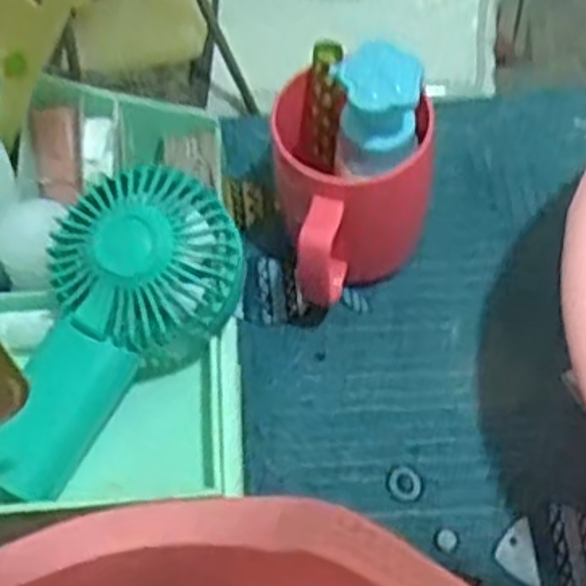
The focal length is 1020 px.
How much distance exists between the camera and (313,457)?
528 mm

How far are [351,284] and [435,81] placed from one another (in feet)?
0.700

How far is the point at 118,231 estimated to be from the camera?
407 mm

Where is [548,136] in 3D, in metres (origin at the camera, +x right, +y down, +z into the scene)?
(0.155, -0.095, 0.616)

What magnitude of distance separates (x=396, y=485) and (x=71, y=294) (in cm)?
20.0

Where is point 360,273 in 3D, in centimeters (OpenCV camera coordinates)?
(3.8, -1.1, 57.2)

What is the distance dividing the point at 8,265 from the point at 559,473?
28.6 cm

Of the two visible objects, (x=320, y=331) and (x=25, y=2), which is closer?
(x=25, y=2)

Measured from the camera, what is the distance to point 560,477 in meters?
0.512

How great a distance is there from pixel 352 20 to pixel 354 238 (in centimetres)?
26.8

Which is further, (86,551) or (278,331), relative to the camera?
(278,331)

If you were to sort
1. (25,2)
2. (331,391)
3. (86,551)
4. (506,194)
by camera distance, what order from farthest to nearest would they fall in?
(506,194) → (331,391) → (25,2) → (86,551)

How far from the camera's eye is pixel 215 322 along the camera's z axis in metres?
0.421

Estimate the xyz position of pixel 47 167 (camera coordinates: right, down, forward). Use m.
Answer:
(-0.131, -0.067, 0.560)

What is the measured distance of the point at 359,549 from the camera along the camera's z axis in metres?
0.372

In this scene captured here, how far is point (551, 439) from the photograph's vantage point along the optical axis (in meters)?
0.527

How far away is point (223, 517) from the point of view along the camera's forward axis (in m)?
0.390

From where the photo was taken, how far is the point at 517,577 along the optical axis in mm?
487

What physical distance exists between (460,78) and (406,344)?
0.253 metres

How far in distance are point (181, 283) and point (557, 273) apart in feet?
0.803

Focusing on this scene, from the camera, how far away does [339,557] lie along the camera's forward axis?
371mm

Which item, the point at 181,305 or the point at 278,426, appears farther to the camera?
the point at 278,426

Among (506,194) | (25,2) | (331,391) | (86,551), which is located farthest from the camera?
(506,194)
